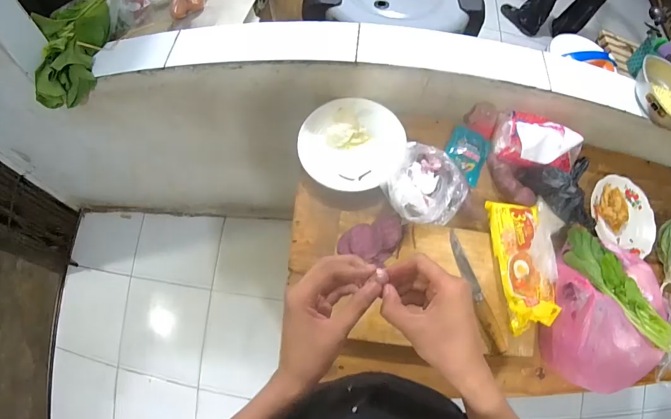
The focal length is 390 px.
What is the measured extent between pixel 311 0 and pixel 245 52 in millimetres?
256

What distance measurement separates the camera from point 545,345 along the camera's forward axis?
2.074ft

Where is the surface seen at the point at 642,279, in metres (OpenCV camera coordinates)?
(0.654, 0.130, 0.629)

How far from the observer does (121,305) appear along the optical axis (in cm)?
141.4

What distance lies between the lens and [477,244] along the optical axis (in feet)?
2.256

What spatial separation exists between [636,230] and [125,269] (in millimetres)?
1760

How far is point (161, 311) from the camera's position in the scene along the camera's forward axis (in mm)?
1401

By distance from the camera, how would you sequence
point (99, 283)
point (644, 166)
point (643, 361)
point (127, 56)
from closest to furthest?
point (643, 361)
point (127, 56)
point (644, 166)
point (99, 283)

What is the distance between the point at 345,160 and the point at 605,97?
587 mm

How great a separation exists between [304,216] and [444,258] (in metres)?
0.278

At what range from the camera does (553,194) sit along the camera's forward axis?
0.671 m

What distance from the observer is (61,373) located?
1.286m

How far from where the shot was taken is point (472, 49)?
705 millimetres

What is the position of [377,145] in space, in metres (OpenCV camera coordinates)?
(0.083, -0.132, 0.785)

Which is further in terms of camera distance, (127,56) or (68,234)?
(68,234)

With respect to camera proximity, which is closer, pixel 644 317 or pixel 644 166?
pixel 644 317

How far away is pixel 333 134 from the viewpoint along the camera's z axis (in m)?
0.780

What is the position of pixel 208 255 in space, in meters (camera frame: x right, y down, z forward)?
(-0.513, 0.174, 1.503)

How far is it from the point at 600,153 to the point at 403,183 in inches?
21.35

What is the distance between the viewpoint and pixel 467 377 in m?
0.315

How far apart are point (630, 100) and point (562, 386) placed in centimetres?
65.7

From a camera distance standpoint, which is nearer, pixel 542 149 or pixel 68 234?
pixel 542 149

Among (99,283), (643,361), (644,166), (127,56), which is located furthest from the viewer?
(99,283)
